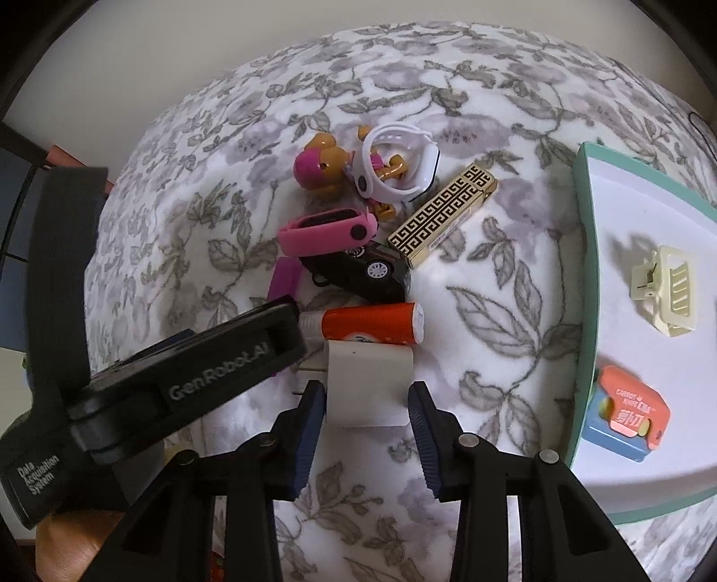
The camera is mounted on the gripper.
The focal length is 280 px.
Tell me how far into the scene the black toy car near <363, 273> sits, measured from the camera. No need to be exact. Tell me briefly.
The depth of the black toy car near <363, 273> is 5 in.

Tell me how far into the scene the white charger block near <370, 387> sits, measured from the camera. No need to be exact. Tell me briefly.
The depth of the white charger block near <370, 387> is 5 in.

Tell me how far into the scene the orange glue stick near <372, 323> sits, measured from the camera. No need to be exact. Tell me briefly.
The depth of the orange glue stick near <372, 323> is 5 in.

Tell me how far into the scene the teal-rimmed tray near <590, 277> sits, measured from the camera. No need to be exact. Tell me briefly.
The depth of the teal-rimmed tray near <590, 277> is 4 in.

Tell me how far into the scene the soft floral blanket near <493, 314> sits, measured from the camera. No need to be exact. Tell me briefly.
The depth of the soft floral blanket near <493, 314> is 6 in.

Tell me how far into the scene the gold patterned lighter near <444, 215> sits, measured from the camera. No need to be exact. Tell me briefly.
The depth of the gold patterned lighter near <444, 215> is 6 in.

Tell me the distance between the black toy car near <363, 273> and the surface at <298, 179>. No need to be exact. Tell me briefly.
distance from the black toy car near <363, 273> to the surface at <298, 179> is roughly 4 in

